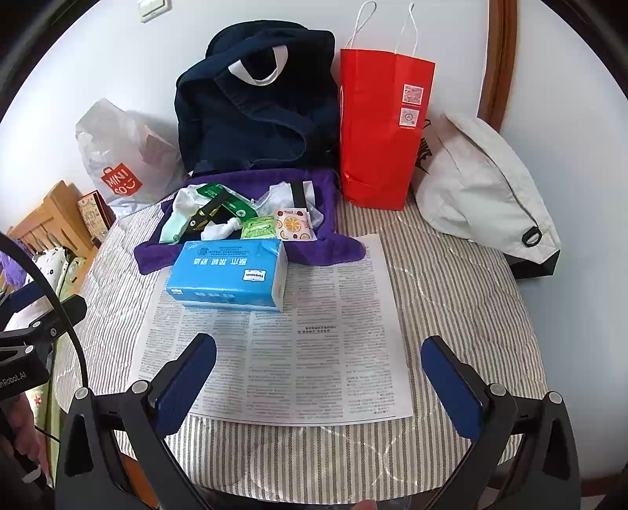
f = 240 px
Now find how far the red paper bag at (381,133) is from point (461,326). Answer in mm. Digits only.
299

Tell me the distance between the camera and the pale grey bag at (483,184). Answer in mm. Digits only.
273

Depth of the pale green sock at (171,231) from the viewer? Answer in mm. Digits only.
378

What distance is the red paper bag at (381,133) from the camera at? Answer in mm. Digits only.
308

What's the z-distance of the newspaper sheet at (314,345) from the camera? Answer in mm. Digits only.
284

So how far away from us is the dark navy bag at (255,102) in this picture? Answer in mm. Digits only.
370

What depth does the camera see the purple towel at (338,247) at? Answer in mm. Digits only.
342

